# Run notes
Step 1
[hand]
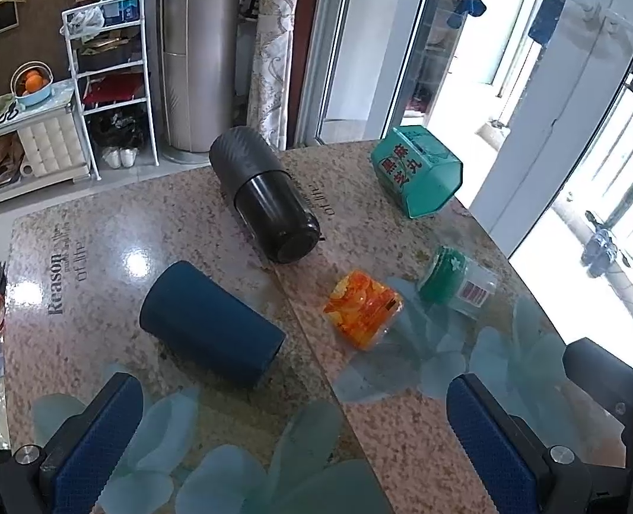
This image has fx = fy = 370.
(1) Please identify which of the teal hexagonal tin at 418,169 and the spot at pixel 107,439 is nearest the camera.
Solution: spot at pixel 107,439
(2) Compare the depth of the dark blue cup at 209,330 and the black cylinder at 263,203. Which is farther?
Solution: black cylinder
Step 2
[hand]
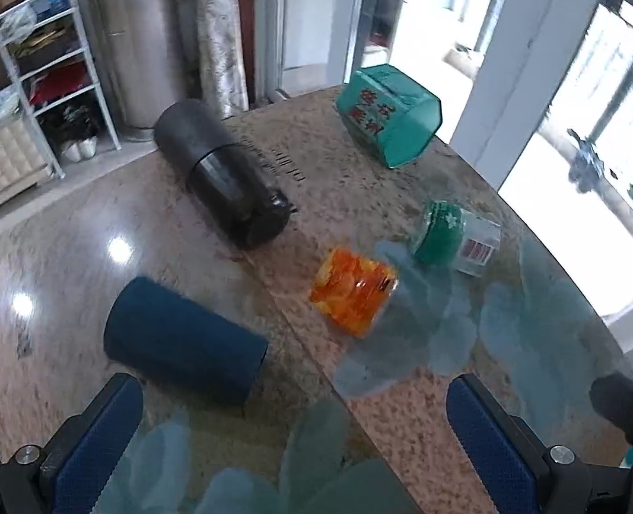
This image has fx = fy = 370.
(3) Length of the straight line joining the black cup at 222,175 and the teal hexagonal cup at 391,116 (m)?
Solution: 0.193
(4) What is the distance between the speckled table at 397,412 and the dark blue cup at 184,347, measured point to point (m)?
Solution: 0.185
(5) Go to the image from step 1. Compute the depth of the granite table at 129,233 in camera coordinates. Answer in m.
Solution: 0.406
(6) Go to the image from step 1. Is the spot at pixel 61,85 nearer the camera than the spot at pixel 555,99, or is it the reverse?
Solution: spot at pixel 555,99
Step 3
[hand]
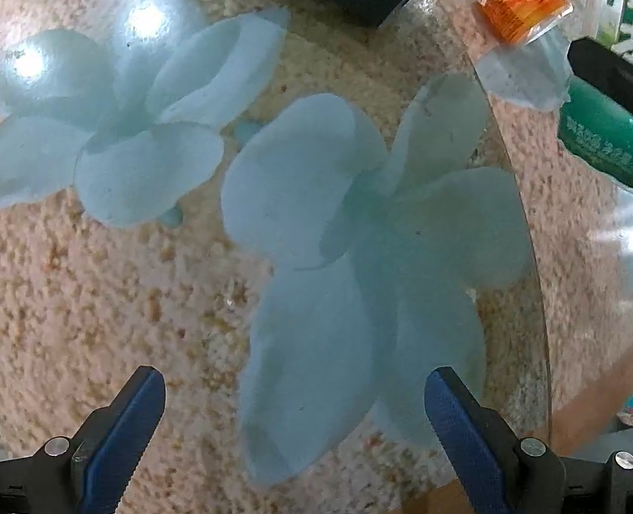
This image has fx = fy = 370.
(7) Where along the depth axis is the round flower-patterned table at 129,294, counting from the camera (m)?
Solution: 0.146
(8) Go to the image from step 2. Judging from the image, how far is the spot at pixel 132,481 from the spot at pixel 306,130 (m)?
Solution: 0.446
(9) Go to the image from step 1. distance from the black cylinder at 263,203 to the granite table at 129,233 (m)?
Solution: 0.176
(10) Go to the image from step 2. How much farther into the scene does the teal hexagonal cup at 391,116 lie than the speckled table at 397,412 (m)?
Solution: 0.084
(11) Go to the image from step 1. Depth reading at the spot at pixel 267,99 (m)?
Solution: 1.501
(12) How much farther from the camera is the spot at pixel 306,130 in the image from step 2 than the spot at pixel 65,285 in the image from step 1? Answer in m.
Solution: 0.120
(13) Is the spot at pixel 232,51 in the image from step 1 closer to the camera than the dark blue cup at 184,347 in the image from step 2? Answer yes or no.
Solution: no
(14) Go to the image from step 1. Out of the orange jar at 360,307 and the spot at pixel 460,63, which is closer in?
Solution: orange jar at 360,307
